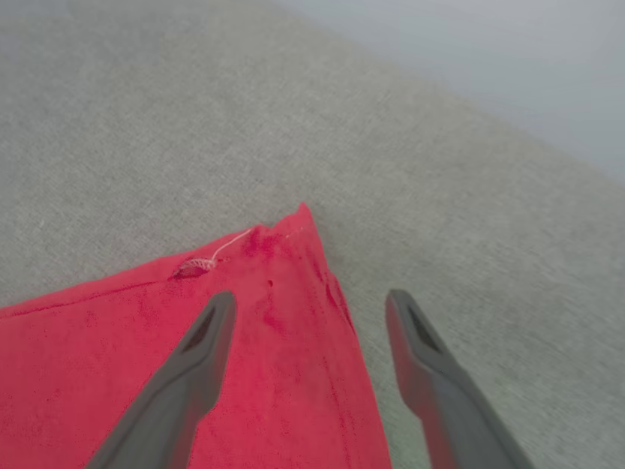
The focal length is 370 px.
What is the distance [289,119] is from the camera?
8.65 inches

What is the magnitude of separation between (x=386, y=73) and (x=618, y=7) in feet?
0.56

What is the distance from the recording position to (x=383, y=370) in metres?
0.17

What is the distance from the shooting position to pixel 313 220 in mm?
196

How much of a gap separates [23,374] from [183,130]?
0.15 metres

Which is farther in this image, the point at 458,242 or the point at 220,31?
the point at 220,31

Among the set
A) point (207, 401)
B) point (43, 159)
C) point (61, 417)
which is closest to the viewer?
point (207, 401)

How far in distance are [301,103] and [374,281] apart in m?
0.12

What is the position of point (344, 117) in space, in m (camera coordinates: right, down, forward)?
(0.019, -0.070, 0.222)

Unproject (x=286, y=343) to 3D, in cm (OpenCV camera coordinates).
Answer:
(-1.2, 5.2, 17.4)

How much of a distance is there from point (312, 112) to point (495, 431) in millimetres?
193

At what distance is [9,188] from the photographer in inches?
7.96

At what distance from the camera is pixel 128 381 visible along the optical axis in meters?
0.17

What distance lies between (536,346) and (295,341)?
4.58 inches

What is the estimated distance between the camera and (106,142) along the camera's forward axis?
0.21 m

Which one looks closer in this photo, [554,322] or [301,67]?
[554,322]

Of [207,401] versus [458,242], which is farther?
[458,242]

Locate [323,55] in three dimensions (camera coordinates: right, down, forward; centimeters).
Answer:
(0.8, -11.6, 24.0)

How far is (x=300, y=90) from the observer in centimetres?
22.8

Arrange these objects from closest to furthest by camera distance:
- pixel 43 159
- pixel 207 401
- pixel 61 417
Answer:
pixel 207 401, pixel 61 417, pixel 43 159

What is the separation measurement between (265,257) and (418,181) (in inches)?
3.72

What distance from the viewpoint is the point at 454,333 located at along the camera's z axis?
7.07 inches

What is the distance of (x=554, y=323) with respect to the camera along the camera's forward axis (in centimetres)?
18.4
